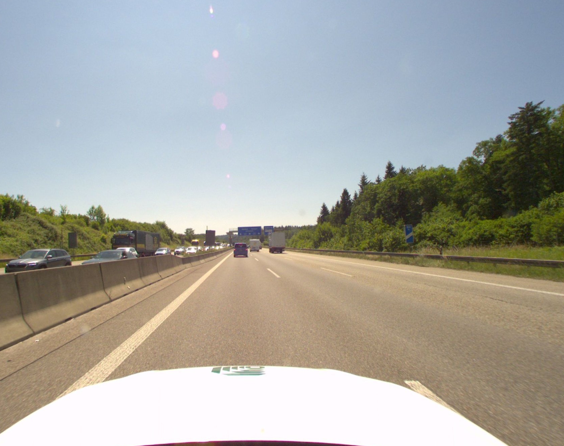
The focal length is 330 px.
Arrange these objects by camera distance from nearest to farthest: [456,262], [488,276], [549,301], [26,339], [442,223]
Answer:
[26,339] → [549,301] → [488,276] → [456,262] → [442,223]

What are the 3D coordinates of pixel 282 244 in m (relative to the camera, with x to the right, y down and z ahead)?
(-0.56, 4.00, 61.62)

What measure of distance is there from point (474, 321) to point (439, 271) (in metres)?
13.1

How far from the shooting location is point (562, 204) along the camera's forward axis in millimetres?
34687

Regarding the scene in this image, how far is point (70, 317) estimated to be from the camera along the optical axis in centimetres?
635

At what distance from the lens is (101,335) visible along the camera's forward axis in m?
5.14

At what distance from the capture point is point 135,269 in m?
11.5

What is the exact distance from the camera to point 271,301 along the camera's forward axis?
895 cm

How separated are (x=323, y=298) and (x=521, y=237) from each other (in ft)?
103

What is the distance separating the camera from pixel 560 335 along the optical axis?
19.6ft

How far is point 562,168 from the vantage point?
72.4 metres

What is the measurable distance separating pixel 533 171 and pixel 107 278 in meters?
71.8

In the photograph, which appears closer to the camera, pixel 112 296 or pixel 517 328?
pixel 517 328

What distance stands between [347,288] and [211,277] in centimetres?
690

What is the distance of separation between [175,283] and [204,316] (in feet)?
22.8

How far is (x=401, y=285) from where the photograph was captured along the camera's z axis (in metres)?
12.8

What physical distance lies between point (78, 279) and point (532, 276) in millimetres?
17457

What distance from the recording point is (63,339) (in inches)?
193

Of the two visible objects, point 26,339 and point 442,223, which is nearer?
point 26,339

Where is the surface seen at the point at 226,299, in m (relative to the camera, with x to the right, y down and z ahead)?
(-1.63, 2.17, 9.06)

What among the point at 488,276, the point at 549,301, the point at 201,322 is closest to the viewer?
the point at 201,322

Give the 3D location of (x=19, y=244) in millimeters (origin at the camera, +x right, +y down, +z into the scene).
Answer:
(-29943, 2376, 32845)

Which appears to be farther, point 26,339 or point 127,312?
point 127,312
